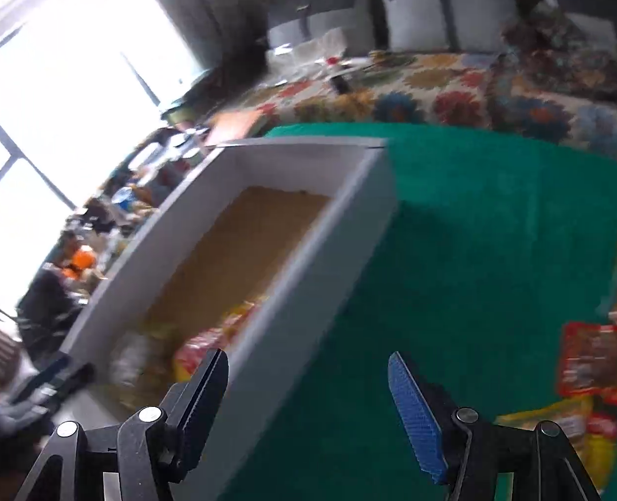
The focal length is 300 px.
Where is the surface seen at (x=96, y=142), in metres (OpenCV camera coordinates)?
(-1.972, -1.065, 2.209)

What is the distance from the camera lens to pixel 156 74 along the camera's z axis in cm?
231.3

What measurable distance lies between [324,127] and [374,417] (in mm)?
551

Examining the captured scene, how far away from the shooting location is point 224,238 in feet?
1.59

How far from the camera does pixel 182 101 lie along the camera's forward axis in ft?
4.22

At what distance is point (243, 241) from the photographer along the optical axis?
459 millimetres

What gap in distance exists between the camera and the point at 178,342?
0.38m

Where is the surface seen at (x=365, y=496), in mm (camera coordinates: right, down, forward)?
(51, 210, 193)

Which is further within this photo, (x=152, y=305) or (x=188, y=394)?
(x=152, y=305)

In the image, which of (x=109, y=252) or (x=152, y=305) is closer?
(x=152, y=305)

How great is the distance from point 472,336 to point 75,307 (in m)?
0.82

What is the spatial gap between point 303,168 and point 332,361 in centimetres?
26.7

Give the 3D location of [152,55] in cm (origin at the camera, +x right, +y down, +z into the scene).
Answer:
(-145.6, -189.3, 215.1)

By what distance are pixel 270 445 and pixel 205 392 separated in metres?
0.22

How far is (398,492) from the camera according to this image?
0.608ft

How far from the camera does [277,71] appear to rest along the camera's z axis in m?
1.24

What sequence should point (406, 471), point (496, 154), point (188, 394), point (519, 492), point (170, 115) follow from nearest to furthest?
point (519, 492)
point (188, 394)
point (406, 471)
point (496, 154)
point (170, 115)

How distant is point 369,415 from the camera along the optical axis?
24.2 cm

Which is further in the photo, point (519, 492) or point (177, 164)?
point (177, 164)

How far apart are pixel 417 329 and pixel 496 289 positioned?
94 mm

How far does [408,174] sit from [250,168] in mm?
263

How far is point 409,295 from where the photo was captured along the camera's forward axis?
11.92 inches

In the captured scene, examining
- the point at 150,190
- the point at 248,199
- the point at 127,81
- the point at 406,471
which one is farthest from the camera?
the point at 127,81
